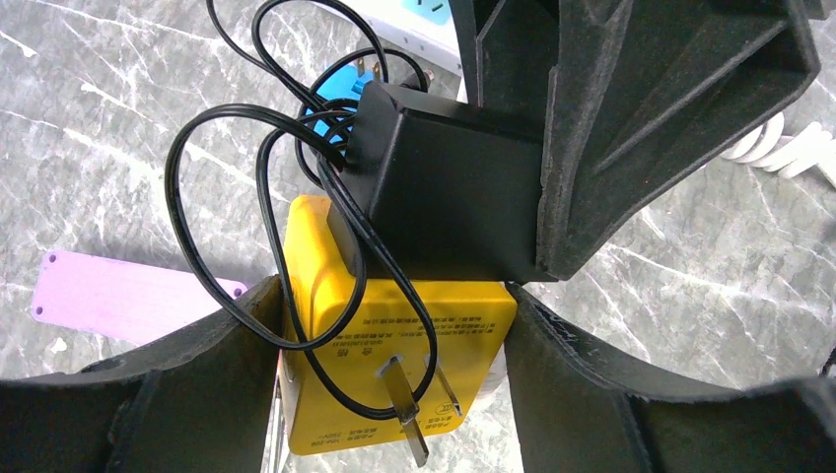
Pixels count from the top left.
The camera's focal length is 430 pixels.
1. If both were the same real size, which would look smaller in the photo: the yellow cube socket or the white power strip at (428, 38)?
the white power strip
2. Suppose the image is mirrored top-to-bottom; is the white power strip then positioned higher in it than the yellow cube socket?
no
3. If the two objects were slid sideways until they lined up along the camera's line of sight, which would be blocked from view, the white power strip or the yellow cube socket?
the white power strip
